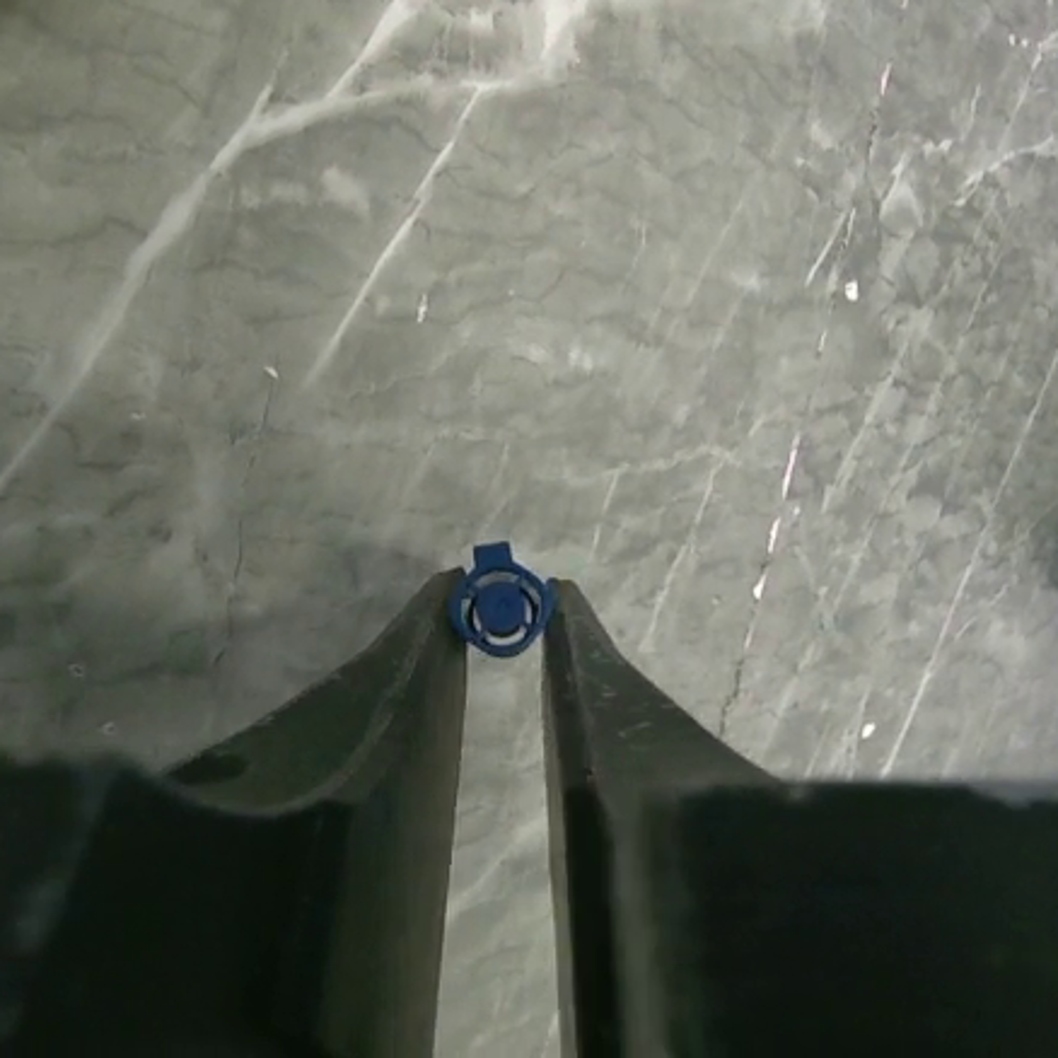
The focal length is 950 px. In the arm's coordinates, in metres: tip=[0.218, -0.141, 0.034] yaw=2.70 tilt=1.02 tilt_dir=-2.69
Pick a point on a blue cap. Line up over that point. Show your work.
Blue cap: at (496, 605)
Spot straight below the gripper: (507, 596)
Error right in the image ≈ -0.010 m
Error up in the image ≈ 0.003 m
Image right, in the arm's axes = (cos(yaw), sin(yaw)) = (cos(2.70), sin(2.70)) = (-0.904, 0.427)
Image up, in the arm's axes = (-sin(yaw), cos(yaw)) = (-0.427, -0.904)
Move = error right × image right + error up × image up = -0.010 × (-0.904, 0.427) + 0.003 × (-0.427, -0.904) = (0.008, -0.007) m
Target = tip + move = (0.218, -0.141) + (0.008, -0.007) = (0.226, -0.148) m
Length of the move = √(0.008² + (-0.007)²) = 0.011 m
Lined up before moving (within 0.02 m)? 0.011 < 0.02, so yes
